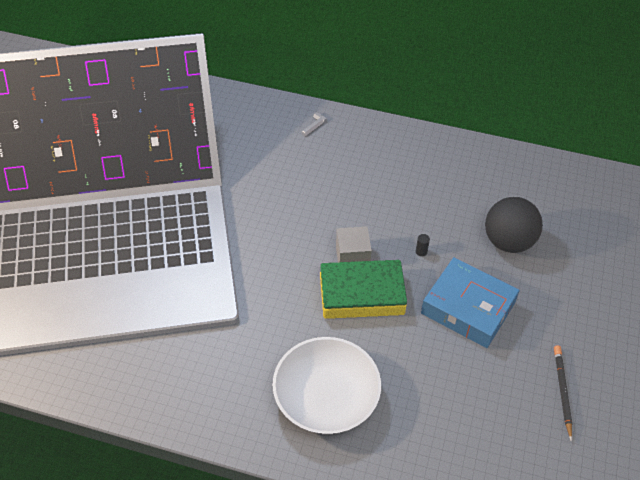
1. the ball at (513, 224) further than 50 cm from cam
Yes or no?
Yes
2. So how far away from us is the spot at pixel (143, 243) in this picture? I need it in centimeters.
101.8 cm
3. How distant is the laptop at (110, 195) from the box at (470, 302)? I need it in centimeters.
45.7 cm
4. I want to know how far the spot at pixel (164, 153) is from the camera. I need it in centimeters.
105.3 cm
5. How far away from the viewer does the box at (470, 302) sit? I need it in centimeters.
95.4 cm
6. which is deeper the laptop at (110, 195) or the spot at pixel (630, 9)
The spot at pixel (630, 9)
